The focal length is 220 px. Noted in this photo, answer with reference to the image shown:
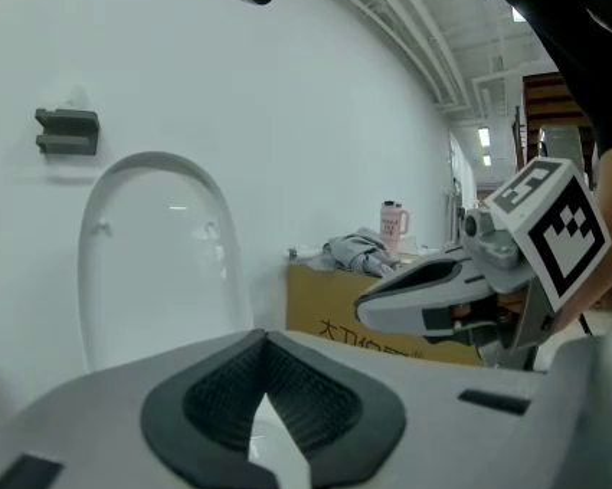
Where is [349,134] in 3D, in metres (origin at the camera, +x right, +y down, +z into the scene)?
(0.289, -0.685, 1.280)

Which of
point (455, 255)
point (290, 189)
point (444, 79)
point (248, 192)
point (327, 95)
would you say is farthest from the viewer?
point (444, 79)

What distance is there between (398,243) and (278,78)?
96.1 cm

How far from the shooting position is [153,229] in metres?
0.417

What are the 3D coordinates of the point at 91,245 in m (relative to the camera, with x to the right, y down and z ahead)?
(-0.418, 0.009, 0.303)

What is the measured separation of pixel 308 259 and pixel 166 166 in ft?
2.152

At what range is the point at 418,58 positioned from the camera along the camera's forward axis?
1.887 m

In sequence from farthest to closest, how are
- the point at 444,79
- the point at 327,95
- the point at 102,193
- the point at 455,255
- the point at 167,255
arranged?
the point at 444,79 > the point at 327,95 > the point at 167,255 > the point at 102,193 > the point at 455,255

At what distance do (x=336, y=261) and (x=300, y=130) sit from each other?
0.660 meters

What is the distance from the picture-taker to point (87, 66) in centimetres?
34.3

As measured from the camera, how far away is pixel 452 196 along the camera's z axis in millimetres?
3195

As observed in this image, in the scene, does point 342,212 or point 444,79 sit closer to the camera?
point 342,212

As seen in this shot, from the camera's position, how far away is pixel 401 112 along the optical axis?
1.958 m

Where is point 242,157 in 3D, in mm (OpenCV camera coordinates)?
(-241, -342, 780)

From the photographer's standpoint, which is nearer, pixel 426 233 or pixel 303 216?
pixel 303 216

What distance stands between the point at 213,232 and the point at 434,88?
11.626ft

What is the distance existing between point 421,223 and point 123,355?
249.3cm

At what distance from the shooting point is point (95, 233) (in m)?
0.312

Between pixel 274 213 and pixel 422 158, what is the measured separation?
7.321 ft

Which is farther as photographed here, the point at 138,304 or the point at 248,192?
the point at 248,192

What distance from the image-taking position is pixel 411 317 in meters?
0.139

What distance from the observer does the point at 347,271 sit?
74.9cm

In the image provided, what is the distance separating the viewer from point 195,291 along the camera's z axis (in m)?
0.475
